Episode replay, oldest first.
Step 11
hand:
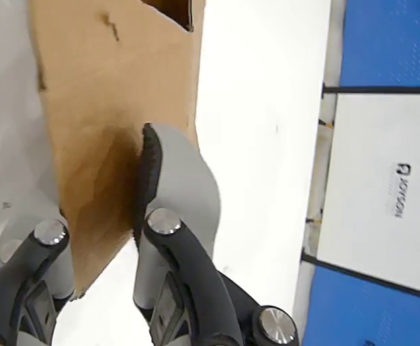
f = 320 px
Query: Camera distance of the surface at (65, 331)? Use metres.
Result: Its depth is about 0.18 m.
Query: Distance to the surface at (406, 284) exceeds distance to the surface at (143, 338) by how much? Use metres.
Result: That's about 2.61 m.
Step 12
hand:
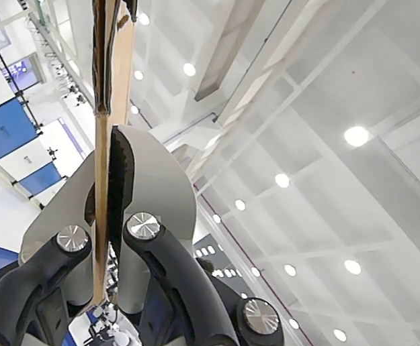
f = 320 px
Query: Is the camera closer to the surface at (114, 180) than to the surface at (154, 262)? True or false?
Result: false
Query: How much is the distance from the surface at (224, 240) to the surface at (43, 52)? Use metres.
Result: Just about 5.05 m.
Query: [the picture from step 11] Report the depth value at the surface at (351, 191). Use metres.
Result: The depth is 2.99 m.
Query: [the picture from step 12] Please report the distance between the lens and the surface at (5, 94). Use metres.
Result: That's 3.65 m.
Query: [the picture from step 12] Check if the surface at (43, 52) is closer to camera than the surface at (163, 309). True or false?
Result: false
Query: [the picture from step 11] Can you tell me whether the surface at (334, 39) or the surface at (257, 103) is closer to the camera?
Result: I'd say the surface at (257, 103).
